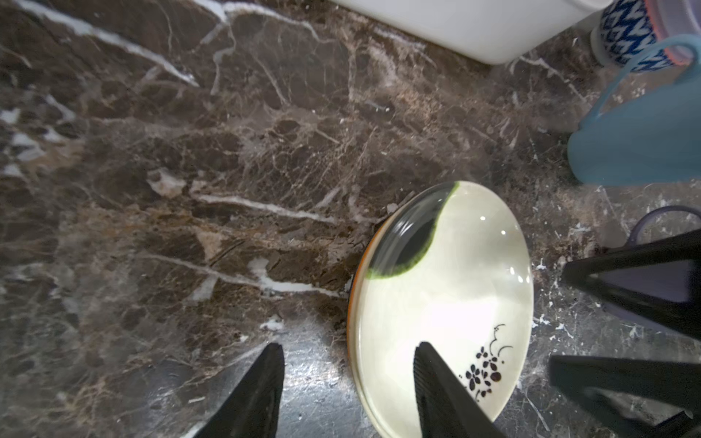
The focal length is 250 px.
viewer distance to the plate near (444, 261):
6.7 inches
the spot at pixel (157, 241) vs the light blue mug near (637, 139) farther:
the light blue mug near (637, 139)
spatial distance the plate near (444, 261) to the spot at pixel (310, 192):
4.0 inches
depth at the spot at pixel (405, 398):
5.6 inches
